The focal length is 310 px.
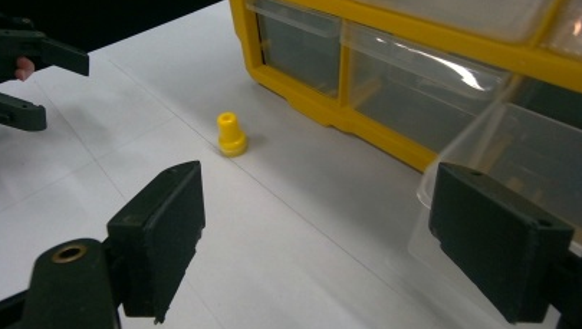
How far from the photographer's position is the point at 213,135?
0.317 meters

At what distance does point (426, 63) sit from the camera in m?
0.199

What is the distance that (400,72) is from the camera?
0.753 ft

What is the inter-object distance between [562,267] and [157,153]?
12.08 inches

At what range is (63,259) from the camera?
2.35 inches

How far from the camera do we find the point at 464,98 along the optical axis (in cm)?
20.1

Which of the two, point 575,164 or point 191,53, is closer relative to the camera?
point 575,164

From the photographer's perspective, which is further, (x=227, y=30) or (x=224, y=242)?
(x=227, y=30)

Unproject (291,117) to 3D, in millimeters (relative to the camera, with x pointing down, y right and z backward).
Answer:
(-50, 0, -328)

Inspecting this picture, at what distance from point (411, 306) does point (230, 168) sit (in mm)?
180

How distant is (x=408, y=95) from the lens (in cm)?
23.5

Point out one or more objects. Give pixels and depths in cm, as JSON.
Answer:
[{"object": "organizer", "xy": [416, 58], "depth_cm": 20.3}]

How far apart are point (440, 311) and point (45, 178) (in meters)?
0.347

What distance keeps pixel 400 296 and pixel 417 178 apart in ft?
0.337

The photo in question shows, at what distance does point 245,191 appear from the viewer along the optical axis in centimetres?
26.6

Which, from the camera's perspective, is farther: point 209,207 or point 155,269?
point 209,207

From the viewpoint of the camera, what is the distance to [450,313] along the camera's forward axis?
0.621ft

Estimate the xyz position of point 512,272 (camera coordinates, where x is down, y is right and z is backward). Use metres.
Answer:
(0.024, 0.050, -0.070)
